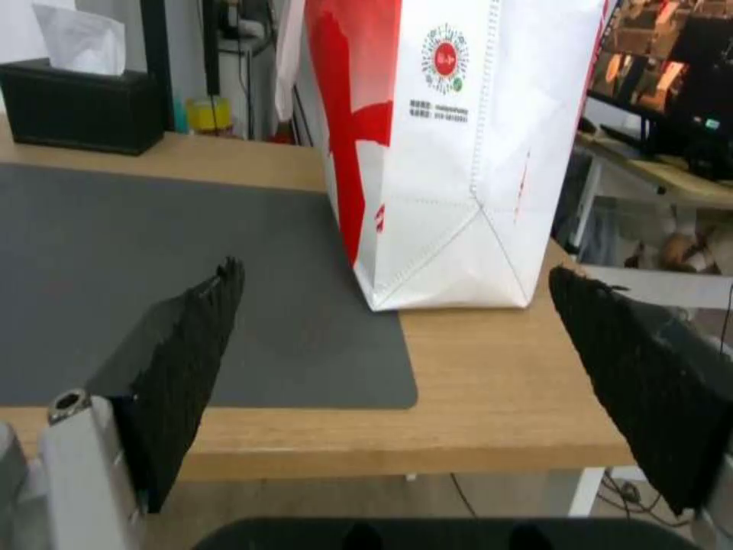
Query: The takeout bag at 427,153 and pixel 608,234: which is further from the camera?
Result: Pixel 608,234.
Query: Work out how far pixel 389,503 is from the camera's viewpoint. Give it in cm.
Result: About 110.6 cm.
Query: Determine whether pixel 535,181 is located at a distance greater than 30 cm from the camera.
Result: Yes.
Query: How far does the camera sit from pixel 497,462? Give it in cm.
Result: About 32.9 cm.
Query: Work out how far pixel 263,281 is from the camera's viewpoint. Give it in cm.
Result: About 43.4 cm.
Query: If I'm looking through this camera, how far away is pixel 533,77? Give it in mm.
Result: About 365 mm.
